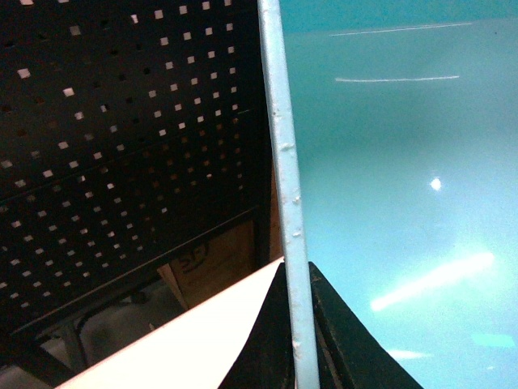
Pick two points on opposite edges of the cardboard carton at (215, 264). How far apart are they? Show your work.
Physical size: about 29.3 cm
Opposite edges: (173, 289), (254, 242)
Size in the image = sqrt((254 - 173)^2 + (289 - 242)^2) = 94 px
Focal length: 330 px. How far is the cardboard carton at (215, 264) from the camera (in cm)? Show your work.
Depth = focal length * physical size / size in the image = 330 * 29.3 / 94 = 102.9 cm
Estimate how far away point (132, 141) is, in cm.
53.7
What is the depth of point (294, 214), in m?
0.071
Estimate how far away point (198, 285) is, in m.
1.026
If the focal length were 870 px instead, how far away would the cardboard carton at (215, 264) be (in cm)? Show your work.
Depth = focal length * physical size / size in the image = 870 * 29.3 / 94 = 271.2 cm
